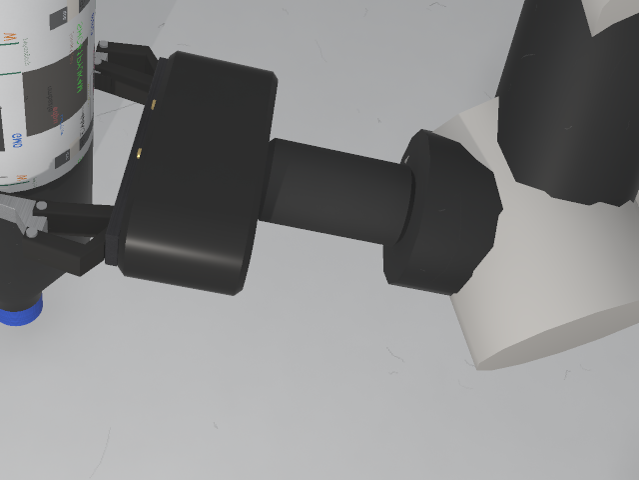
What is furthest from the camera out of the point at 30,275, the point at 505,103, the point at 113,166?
the point at 113,166

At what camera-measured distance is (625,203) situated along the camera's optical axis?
1.263 ft

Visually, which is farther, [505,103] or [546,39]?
[505,103]

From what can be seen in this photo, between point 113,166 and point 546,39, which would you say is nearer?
point 546,39

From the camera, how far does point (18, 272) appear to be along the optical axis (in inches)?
16.13

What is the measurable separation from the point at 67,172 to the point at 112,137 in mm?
200

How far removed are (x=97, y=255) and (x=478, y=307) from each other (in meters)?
0.178

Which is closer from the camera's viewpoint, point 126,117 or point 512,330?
point 512,330

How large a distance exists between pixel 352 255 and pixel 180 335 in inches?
5.03

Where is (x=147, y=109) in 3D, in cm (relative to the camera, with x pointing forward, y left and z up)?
(40.1, 8.5, 6.4)

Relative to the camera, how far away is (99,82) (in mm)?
421

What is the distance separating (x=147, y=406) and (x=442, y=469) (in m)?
0.189

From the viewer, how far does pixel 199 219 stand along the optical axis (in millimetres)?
350

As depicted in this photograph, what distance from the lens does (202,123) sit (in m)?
0.385

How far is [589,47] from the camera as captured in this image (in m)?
0.349

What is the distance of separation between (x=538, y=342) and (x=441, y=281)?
54mm

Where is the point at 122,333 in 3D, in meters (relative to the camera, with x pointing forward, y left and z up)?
(0.523, 0.127, -0.060)

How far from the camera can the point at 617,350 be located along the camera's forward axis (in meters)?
0.545

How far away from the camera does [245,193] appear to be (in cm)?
36.4

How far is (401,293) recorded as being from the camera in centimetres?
54.8

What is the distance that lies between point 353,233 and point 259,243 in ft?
0.535

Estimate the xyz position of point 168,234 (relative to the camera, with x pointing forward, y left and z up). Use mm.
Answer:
(347, 65, 2)

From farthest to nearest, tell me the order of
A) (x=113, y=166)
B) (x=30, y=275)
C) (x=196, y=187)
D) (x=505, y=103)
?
(x=113, y=166) > (x=30, y=275) > (x=505, y=103) > (x=196, y=187)
